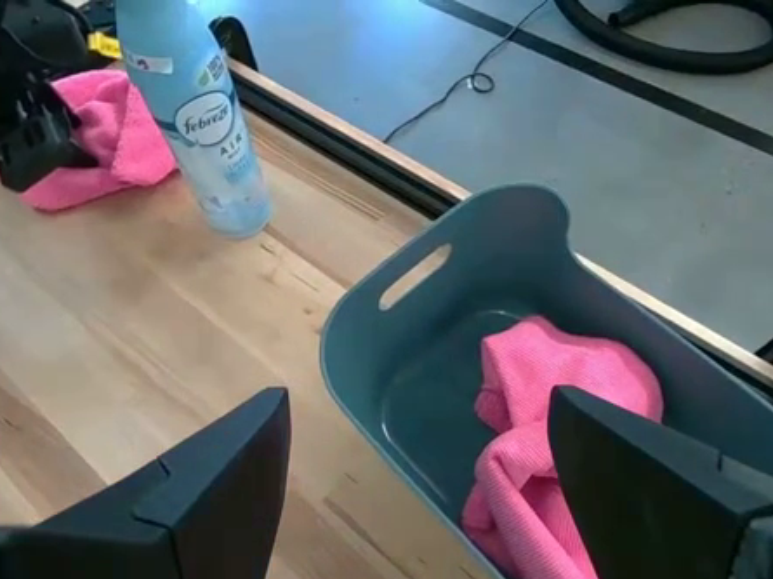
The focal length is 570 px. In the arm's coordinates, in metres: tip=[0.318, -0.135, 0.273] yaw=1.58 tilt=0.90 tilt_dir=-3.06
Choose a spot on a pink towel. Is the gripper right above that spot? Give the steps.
Pink towel: at (520, 524)
Going straight down, the gripper lands at: (436, 573)
Offset right in the picture ≈ 0.048 m
Offset up in the picture ≈ 0.019 m
Picture right, in the arm's axes = (cos(yaw), sin(yaw)) = (cos(1.58), sin(1.58)) = (-0.009, 1.000)
Picture up, in the arm's axes = (-sin(yaw), cos(yaw)) = (-1.000, -0.009)
Move = offset right × picture right + offset up × picture up = 0.048 × (-0.009, 1.000) + 0.019 × (-1.000, -0.009) = (-0.019, 0.048) m
Target = tip + move = (0.318, -0.135) + (-0.019, 0.048) = (0.299, -0.087) m
Length of the move = √((-0.019)² + 0.048²) = 0.052 m
Lined up (within 0.02 m)? 0.052 ≥ 0.02, so no
